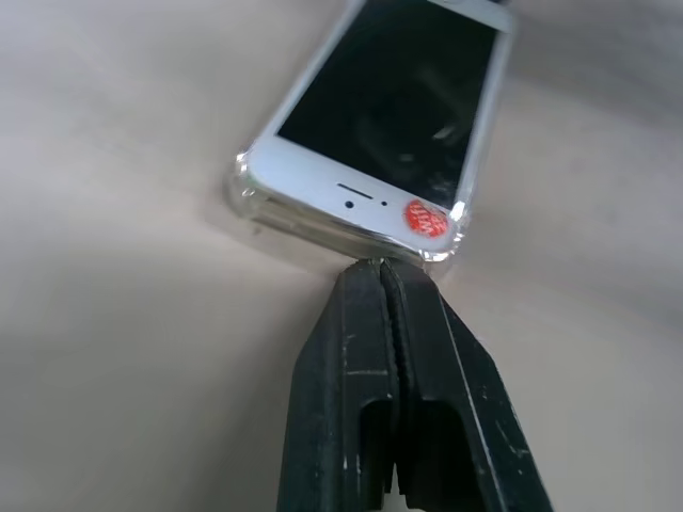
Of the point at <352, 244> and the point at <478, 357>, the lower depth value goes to the point at <478, 357>.
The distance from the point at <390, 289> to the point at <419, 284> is 0.005 metres.
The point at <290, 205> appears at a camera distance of 0.100 metres.
